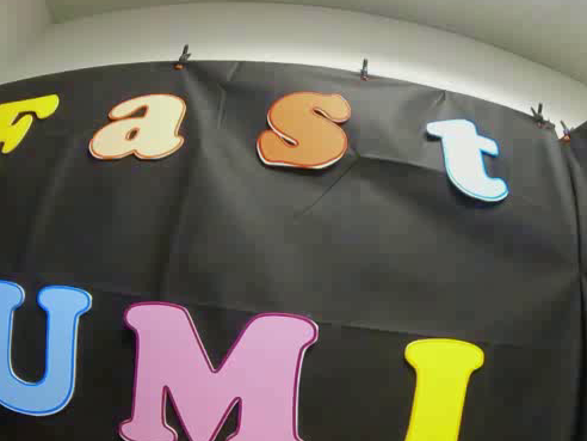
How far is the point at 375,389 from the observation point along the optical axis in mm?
605

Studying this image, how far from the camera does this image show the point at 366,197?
2.586ft

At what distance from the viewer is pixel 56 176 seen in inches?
30.81

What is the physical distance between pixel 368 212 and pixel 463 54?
1578 millimetres

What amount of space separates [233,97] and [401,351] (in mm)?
784

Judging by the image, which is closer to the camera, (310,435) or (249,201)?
(310,435)

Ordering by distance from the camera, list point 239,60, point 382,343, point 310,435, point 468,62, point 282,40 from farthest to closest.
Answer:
point 468,62 → point 282,40 → point 239,60 → point 382,343 → point 310,435

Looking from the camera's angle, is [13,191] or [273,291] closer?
[273,291]

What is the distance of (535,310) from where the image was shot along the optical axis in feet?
2.24

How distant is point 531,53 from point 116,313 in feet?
8.51

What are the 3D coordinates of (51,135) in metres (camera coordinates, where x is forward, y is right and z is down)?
(0.841, -0.627, -0.298)

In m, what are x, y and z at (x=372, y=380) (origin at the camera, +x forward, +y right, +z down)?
(0.611, 0.141, 0.319)

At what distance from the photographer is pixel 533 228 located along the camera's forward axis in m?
0.78

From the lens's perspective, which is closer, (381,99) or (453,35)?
(381,99)

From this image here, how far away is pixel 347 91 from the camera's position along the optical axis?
96.4 centimetres

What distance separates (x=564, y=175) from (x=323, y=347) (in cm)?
85.9

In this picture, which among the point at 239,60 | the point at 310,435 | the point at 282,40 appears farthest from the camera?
the point at 282,40

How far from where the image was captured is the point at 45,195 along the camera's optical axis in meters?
0.76

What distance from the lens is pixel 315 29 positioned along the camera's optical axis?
4.949 ft

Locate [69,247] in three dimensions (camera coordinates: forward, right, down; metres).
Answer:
(0.708, -0.471, 0.035)

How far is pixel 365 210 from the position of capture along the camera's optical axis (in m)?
0.77

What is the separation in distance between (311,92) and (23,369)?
3.239ft

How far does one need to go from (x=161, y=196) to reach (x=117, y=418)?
51.3 centimetres
